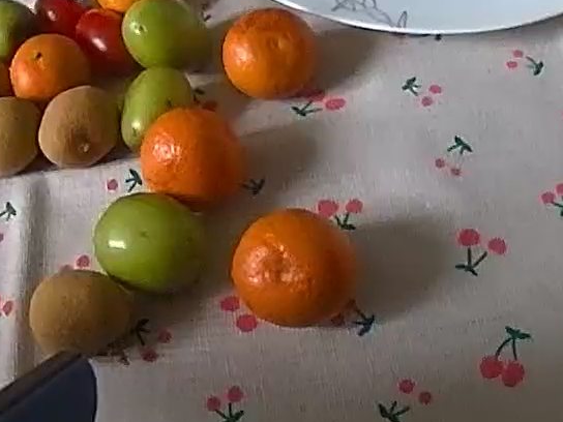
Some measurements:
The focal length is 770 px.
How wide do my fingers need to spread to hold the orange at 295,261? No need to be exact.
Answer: Around 3 centimetres, I'd say.
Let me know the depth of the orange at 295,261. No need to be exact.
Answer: Around 20 centimetres.
